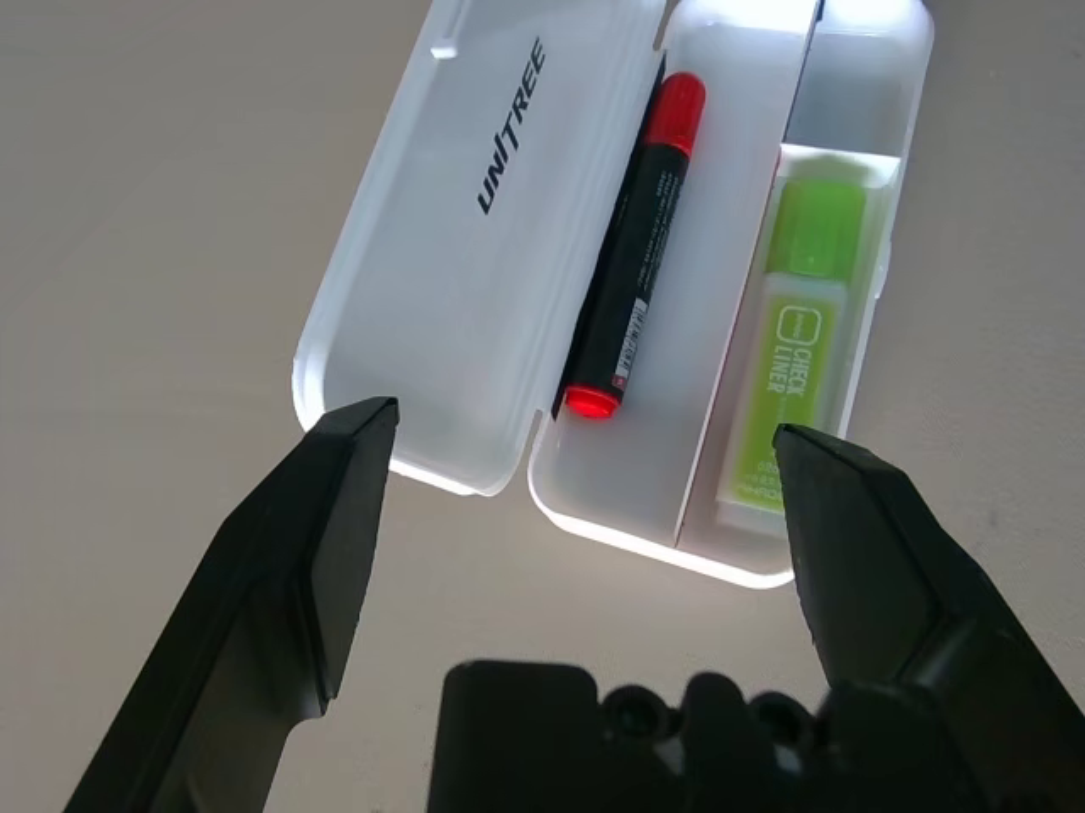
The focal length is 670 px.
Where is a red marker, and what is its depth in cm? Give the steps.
Position in the image: (633, 253)
Opposite edges: (606, 236), (663, 253)
Size in the image = √((663 − 606)² + (253 − 236)²) = 59 px
Real size ≈ 2.0 cm
Depth = focal length × real size / size in the image = 670 × 2.0 / 59 = 22.7 cm
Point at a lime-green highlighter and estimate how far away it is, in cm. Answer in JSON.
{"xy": [790, 332], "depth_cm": 20.2}
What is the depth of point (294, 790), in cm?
21.5
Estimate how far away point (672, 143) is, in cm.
22.5
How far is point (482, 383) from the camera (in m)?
0.19
